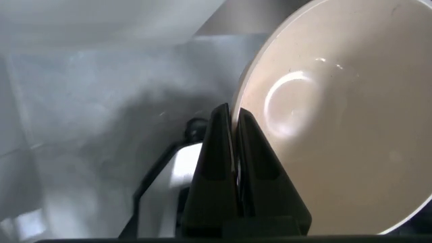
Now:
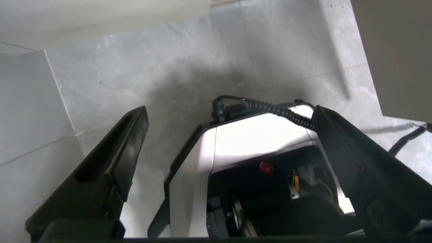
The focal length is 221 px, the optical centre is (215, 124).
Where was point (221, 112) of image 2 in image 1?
[194, 132]
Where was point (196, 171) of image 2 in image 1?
[168, 185]
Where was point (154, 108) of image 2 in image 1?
[123, 123]
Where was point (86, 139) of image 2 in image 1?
[43, 152]
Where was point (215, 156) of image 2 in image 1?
[185, 173]
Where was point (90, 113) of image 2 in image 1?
[52, 124]
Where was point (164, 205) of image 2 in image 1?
[131, 221]
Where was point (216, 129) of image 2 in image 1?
[189, 147]
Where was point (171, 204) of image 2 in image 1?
[140, 220]
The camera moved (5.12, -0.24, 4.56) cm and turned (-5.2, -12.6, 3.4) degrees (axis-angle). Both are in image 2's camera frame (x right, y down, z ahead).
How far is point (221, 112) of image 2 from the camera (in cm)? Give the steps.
Match in image 1: (194, 132)
Lens distortion: small
Without the rotation = (194, 132) rotated by (5.2, 12.6, -3.4) degrees = (243, 112)
Shift in x = 243 - 221 = 22 px
Pixels from centre = 243 - 215 = 28 px
Depth = (focal length * move right - pixels from centre * move ahead) / shift = (221 * 5.12 - 28 * 4.56) / 22 = (1131.52 - 127.68) / 22 = 1003.84 / 22 = 45.6 cm
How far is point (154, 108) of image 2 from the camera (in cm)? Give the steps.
Match in image 1: (123, 123)
Lens distortion: small
Without the rotation = (123, 123) rotated by (5.2, 12.6, -3.4) degrees = (175, 107)
Shift in x = 175 - 154 = 21 px
Pixels from centre = 175 - 215 = -40 px
Depth = (focal length * move right - pixels from centre * move ahead) / shift = (221 * 5.12 - (-40) * 4.56) / 21 = (1131.52 - (-182.4)) / 21 = 1313.92 / 21 = 62.6 cm
